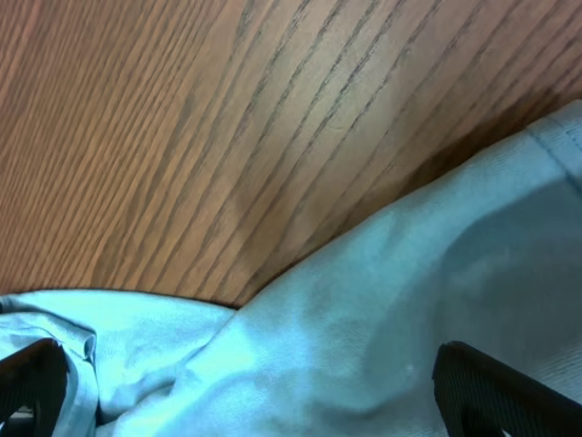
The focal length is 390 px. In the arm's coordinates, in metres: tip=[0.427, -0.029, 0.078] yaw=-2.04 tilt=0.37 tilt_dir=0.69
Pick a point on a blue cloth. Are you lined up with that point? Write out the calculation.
Blue cloth: pixel (491, 265)
Spot straight below the gripper: (315, 248)
Error right in the picture ≈ 0.066 m
Error up in the picture ≈ 0.003 m
Picture right, in the arm's axes = (cos(yaw), sin(yaw)) = (cos(-2.04), sin(-2.04)) = (-0.452, -0.892)
Picture up, in the arm's axes = (-sin(yaw), cos(yaw)) = (0.892, -0.452)
Move = error right × picture right + error up × picture up = 0.066 × (-0.452, -0.892) + 0.003 × (0.892, -0.452) = (-0.027, -0.060) m
New position = tip + move = (0.427, -0.029) + (-0.027, -0.060) = (0.400, -0.089) m
Distance to move = √((-0.027)² + (-0.060)²) = 0.066 m
Lined up (within 0.02 m)? 0.066 ≥ 0.02, so no
